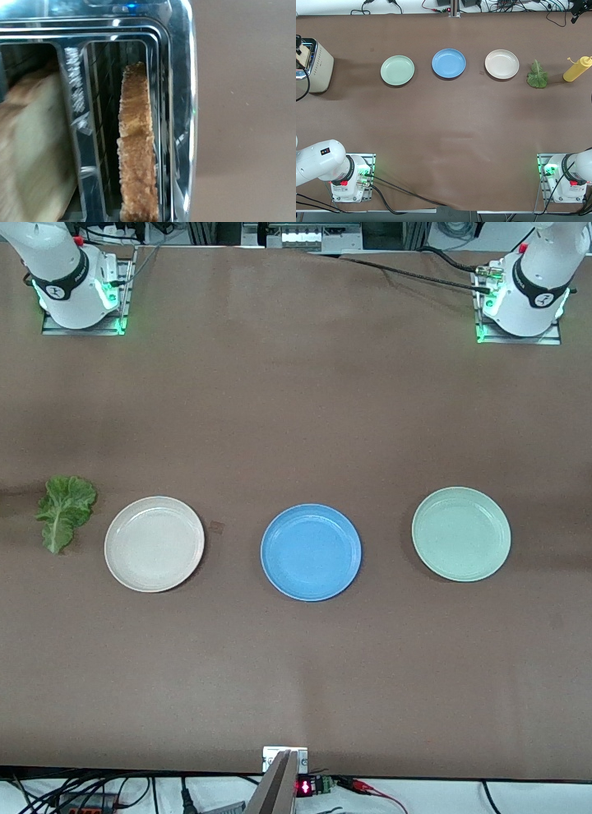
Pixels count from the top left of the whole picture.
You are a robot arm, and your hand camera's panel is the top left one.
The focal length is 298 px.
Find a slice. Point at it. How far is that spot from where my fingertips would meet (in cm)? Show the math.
Where the fingertips would meet: pixel (144, 221), depth ~ 16.4 cm
Slice: pixel (138, 153), depth ~ 12.5 cm
Forward = object depth - fingertip depth = 12.5 - 16.4 = -3.9 cm
Right of the fingertips ~ 0.0 cm
Down from the fingertips ~ -4.4 cm
Total distance = sqrt(forward**2 + right**2 + down**2) = sqrt((-3.9)**2 + 0.0**2 + (-4.4)**2) = 5.9 cm
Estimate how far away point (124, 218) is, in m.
0.128
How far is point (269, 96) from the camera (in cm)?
39.3
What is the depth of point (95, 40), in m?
0.172
